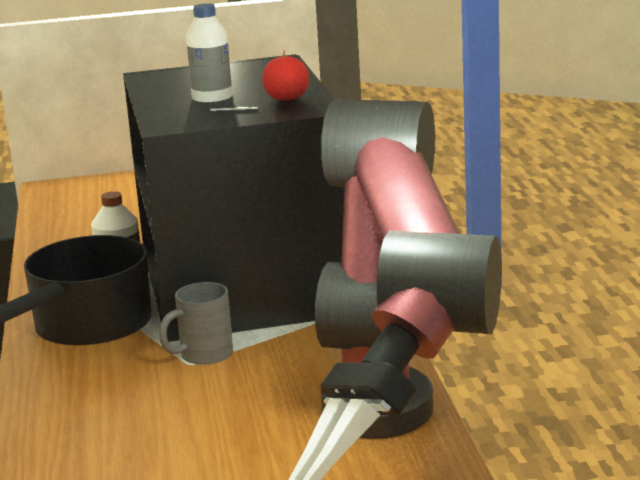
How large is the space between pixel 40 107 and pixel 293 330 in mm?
848

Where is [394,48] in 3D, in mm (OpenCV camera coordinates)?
(292, -750, 5445)

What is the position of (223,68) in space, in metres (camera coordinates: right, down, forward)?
(-0.133, -0.236, 1.912)

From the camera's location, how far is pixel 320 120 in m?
1.823

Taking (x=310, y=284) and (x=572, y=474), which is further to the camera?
(x=572, y=474)

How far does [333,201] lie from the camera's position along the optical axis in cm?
186.7

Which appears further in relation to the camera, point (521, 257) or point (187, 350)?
point (521, 257)

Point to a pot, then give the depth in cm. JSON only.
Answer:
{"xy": [88, 300], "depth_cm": 187.2}

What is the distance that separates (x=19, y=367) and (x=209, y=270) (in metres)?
0.282

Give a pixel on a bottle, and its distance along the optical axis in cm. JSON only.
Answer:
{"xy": [208, 56], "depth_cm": 189.6}

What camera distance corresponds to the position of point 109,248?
6.623 feet

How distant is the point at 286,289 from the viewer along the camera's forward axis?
1.900m

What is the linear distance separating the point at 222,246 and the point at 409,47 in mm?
3668

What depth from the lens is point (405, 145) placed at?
155.4 centimetres

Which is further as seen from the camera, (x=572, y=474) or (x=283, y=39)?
(x=572, y=474)

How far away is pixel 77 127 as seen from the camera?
8.311ft

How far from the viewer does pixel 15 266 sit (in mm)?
2177

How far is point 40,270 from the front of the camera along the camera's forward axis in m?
1.983

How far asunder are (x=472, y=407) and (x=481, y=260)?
1.719 meters
